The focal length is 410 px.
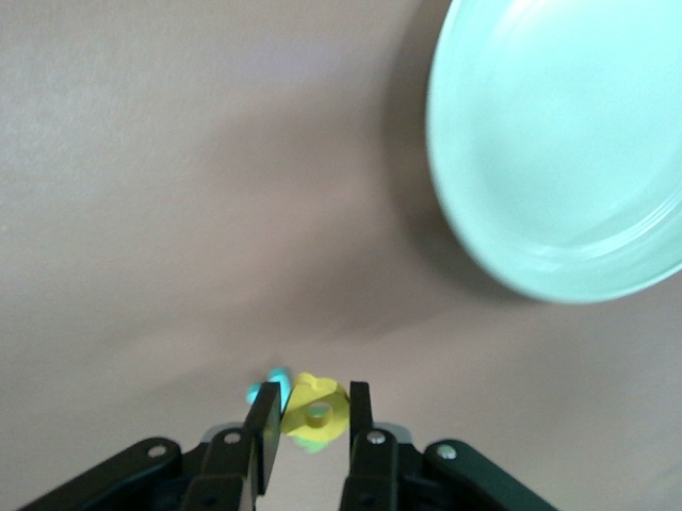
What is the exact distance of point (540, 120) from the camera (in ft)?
0.676

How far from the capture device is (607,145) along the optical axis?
217 millimetres

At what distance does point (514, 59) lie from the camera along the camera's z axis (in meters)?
0.193

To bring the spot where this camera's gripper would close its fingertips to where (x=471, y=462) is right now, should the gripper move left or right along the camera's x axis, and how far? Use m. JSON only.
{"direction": "right", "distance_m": 0.043}

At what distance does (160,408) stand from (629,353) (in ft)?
0.980

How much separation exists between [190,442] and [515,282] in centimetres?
20.1

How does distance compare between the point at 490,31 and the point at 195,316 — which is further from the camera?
the point at 195,316

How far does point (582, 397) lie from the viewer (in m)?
0.281

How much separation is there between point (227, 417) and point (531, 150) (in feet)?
0.725

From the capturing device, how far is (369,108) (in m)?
0.193

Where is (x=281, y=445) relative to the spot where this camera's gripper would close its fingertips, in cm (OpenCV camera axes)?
(-2.7, 5.5, 8.6)

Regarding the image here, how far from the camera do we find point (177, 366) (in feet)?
0.721

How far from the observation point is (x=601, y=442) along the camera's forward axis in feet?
0.983

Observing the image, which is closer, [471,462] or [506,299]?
[471,462]

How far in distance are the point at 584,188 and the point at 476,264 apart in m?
0.070

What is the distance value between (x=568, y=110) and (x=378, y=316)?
0.145 meters

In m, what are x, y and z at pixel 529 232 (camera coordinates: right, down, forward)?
(0.100, -0.013, 0.223)

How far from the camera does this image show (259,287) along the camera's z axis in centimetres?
21.3

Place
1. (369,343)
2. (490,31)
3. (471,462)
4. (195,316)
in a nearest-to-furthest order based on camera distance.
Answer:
(471,462) → (490,31) → (195,316) → (369,343)

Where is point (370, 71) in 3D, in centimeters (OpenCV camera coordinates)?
(1.2, -8.5, 18.8)

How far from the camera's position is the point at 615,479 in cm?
31.6

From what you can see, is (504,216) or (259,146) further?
(504,216)

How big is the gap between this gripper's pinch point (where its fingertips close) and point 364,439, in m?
0.051

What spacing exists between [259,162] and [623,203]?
201 millimetres

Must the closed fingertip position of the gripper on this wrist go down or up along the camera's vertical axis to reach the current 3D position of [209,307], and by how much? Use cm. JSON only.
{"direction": "up", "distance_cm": 3.4}

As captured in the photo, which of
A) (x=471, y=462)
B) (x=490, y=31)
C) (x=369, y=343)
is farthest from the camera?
(x=369, y=343)

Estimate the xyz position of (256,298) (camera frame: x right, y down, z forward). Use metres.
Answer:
(-0.045, 0.022, 0.215)
